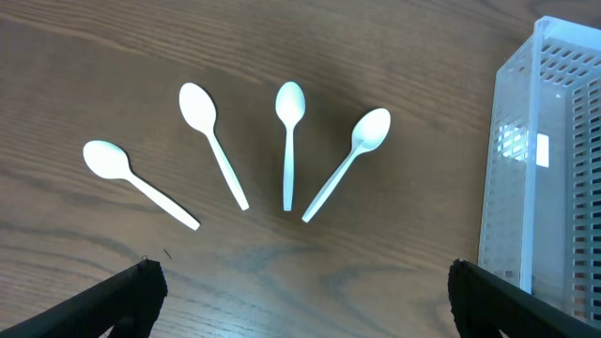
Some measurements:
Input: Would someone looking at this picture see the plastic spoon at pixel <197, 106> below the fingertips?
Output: no
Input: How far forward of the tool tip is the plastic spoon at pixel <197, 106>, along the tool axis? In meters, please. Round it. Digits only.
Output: 0.29
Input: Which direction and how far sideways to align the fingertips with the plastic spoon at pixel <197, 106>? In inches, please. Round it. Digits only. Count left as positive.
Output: 5
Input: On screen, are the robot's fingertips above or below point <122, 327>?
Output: above
